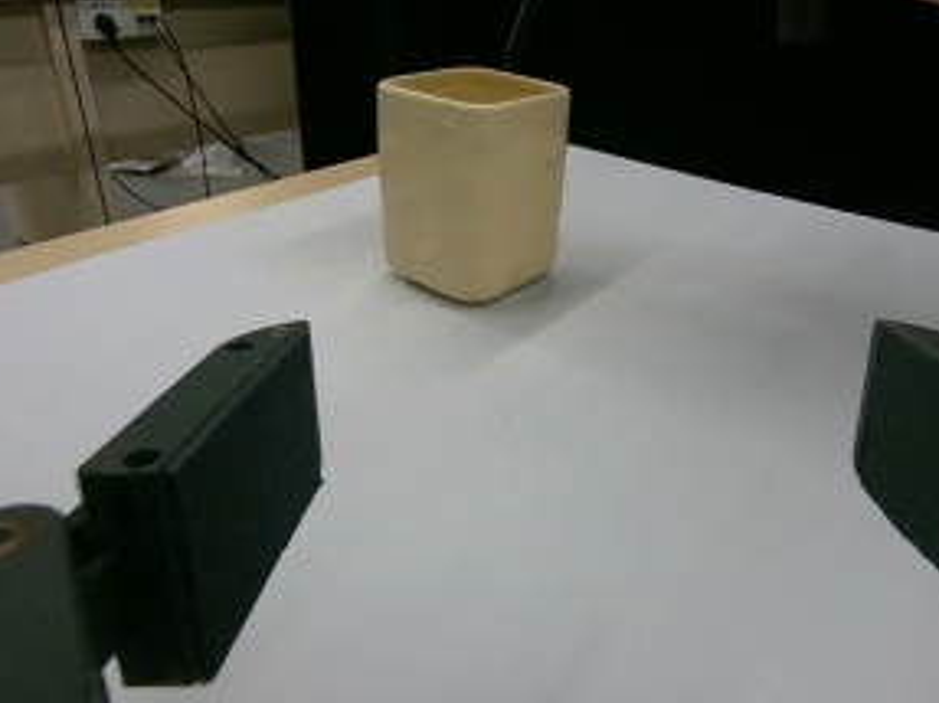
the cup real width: 9.7 centimeters.
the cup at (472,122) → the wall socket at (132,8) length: 139.6 centimeters.
